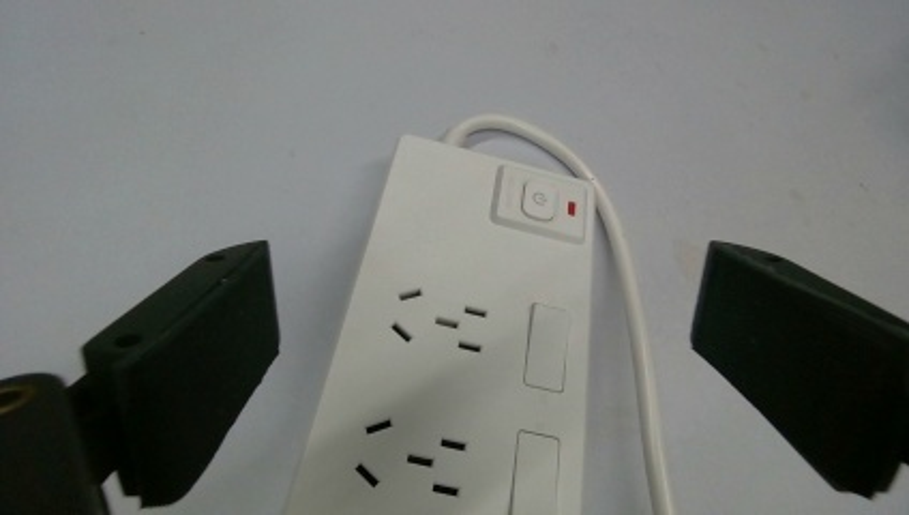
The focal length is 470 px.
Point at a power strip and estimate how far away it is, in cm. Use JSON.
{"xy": [449, 425], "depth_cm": 14.5}
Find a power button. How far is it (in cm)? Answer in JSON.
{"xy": [541, 196], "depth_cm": 18.9}
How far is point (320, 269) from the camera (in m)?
0.19
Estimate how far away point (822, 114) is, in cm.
28.8
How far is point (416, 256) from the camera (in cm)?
17.0
